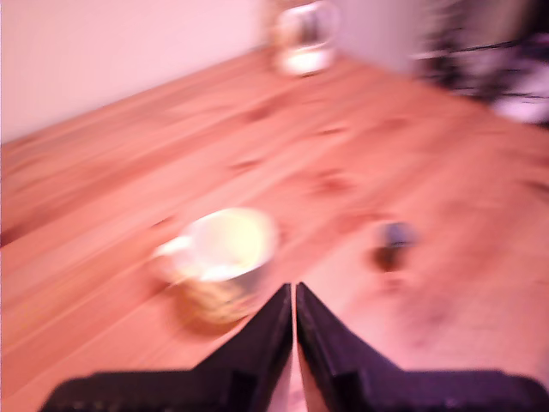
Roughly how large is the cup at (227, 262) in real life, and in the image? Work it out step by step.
Actual size ~ 13.5 cm
Edges: (185, 293), (276, 228)
Apparent size = sqrt((276 - 185)**2 + (293 - 228)**2) = 112 px
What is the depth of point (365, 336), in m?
0.381
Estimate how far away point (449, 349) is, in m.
0.372
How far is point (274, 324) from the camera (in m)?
0.096
